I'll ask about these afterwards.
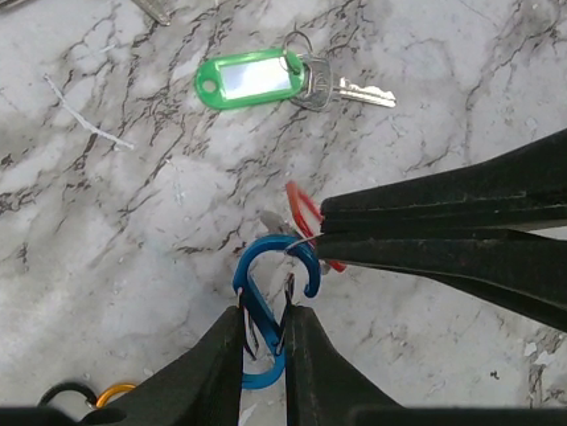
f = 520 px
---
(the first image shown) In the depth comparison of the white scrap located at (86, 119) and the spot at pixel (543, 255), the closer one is the spot at pixel (543, 255).
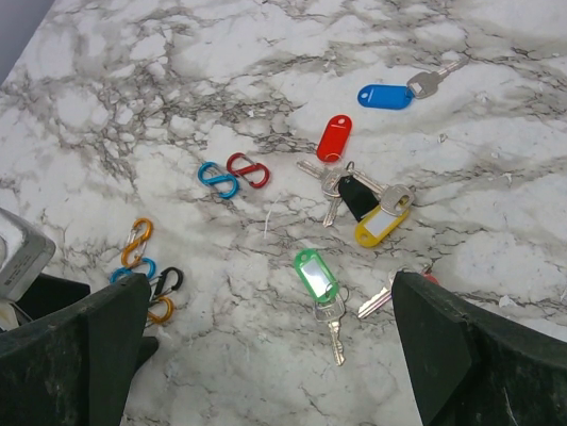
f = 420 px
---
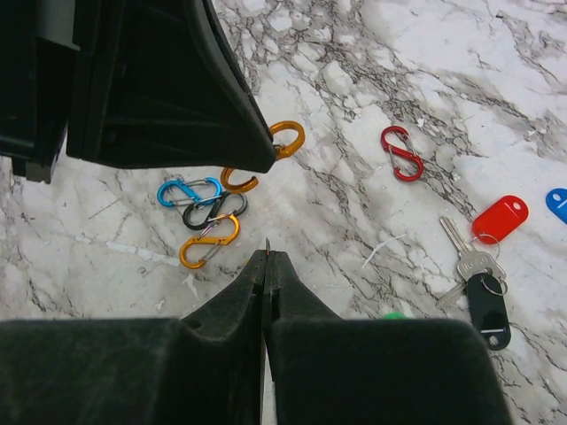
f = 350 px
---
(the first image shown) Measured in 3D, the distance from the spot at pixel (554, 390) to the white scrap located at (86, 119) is twenty-six centimetres.
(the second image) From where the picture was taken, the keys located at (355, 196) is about thirty-four centimetres away.
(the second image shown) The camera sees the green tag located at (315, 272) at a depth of thirty-three centimetres.
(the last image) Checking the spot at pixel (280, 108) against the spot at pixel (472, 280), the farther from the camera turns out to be the spot at pixel (280, 108).
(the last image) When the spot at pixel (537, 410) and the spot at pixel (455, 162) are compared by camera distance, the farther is the spot at pixel (455, 162).
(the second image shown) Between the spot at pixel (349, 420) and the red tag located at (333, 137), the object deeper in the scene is the red tag located at (333, 137).
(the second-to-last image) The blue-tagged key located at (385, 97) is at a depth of thirty-six centimetres.
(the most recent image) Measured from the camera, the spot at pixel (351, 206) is twenty-seven centimetres away.
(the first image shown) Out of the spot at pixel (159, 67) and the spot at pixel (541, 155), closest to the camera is the spot at pixel (541, 155).
